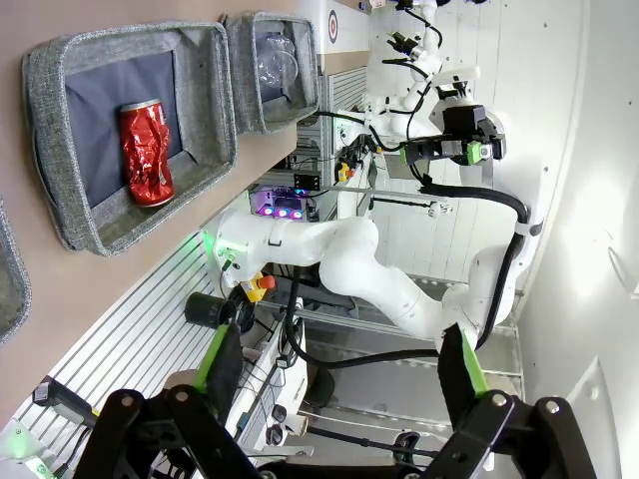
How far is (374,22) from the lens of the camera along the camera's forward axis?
2735mm

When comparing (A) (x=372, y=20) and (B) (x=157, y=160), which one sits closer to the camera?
(B) (x=157, y=160)

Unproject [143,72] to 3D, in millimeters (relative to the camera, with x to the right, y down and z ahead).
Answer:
(-232, -221, 389)

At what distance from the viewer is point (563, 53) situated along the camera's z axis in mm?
2355

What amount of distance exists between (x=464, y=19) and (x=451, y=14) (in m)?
0.120

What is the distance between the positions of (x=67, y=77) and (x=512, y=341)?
418.8 cm

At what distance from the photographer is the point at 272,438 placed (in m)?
1.181

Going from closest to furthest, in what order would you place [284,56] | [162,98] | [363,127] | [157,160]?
[157,160], [162,98], [284,56], [363,127]

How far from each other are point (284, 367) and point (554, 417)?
3.970ft

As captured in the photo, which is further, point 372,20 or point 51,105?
point 372,20

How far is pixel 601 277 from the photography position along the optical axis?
2011mm

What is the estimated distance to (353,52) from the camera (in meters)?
2.068

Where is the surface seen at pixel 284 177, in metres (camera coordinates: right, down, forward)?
(-0.227, -0.384, 2.045)

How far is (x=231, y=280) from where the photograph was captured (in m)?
0.963

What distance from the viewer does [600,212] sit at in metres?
2.127

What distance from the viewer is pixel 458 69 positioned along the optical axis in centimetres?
47.8

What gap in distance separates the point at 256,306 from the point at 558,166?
10.379 feet
